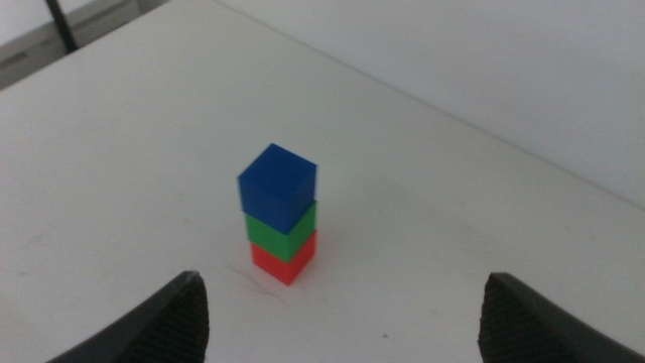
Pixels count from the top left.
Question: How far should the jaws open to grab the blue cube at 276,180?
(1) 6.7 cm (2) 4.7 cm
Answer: 1

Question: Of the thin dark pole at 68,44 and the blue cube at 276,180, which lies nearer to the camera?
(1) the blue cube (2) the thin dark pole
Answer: 1

